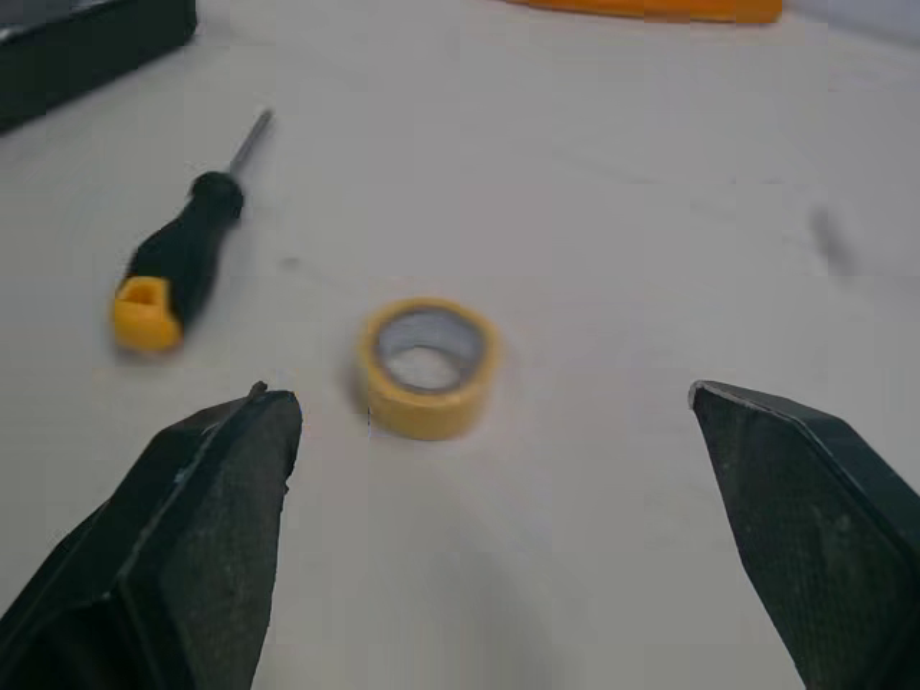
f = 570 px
1. To get the screwdriver at [167, 283] centred in the shot as soon as possible, should the camera turn right or left?
[A] left
[B] right
A
2. Which way would a fan aimed from the tape roll at [436, 403] at the screwdriver at [167, 283] push the air, left or right as seen by the camera?
[A] right
[B] left
B
